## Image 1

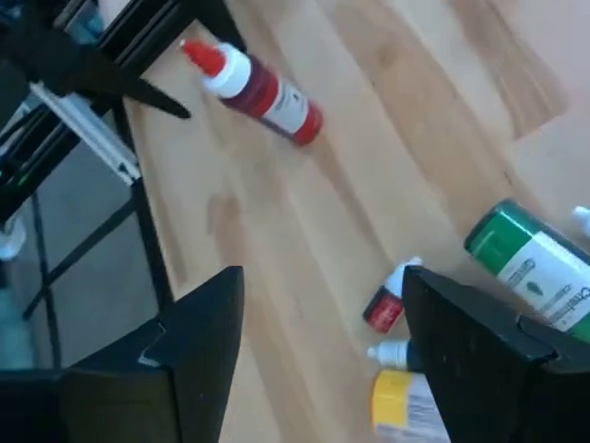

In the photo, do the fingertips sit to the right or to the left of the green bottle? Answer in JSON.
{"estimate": "left"}
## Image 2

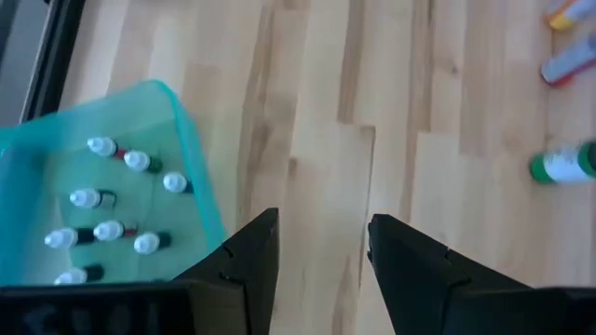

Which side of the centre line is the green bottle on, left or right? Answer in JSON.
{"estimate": "right"}
